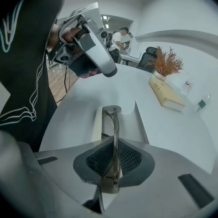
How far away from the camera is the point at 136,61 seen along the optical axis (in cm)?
135.2

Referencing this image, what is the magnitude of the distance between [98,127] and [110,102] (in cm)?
9.6

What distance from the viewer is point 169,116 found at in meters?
0.190

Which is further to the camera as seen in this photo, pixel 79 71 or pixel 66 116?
pixel 66 116

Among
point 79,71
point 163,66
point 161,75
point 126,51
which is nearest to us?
point 79,71

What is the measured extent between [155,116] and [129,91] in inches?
5.46

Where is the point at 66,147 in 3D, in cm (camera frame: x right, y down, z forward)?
(-8.2, 7.3, 10.3)

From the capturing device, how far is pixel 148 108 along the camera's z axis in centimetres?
20.2

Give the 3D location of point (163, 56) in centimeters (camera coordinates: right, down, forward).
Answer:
(33.9, -33.5, 25.1)

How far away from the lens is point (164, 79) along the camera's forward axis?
13.03 inches

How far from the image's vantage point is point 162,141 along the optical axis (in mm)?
130

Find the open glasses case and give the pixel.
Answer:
[140,124]

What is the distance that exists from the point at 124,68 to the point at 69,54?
1.607ft

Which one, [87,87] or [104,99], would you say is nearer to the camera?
[104,99]

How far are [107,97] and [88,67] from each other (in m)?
0.110

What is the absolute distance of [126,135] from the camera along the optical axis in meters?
0.130

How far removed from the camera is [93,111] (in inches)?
6.51

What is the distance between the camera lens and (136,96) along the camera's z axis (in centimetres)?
23.6
